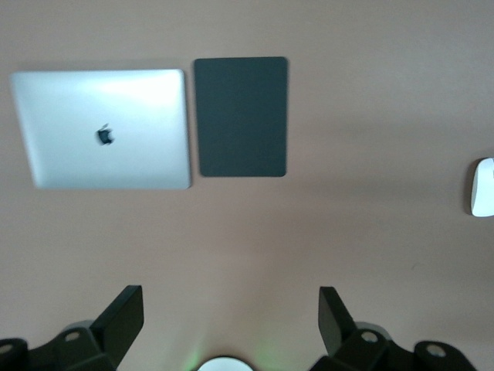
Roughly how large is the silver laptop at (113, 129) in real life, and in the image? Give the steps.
True span: about 31.0 cm
Endpoints: (21, 131), (187, 129)
Span in the image = sqrt((187 - 21)^2 + (131 - 129)^2) = 166 px
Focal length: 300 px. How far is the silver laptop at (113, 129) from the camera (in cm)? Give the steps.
Distance from the camera = focal length * true span / span in the image = 300 * 31.0 / 166 = 56.0 cm
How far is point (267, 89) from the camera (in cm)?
51.4
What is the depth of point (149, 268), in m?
0.631
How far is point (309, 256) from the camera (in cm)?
61.1
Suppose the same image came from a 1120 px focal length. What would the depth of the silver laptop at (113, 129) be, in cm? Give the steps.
Distance from the camera = focal length * true span / span in the image = 1120 * 31.0 / 166 = 209.2 cm
